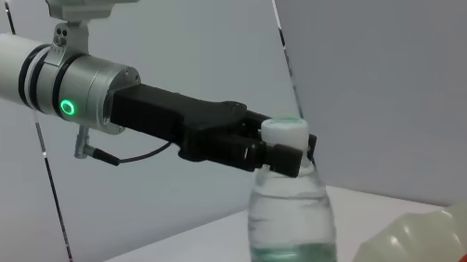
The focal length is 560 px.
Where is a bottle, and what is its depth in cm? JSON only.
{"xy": [291, 213], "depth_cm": 39.2}
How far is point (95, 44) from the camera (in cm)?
83.5
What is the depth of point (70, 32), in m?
0.468
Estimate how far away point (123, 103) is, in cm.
45.0
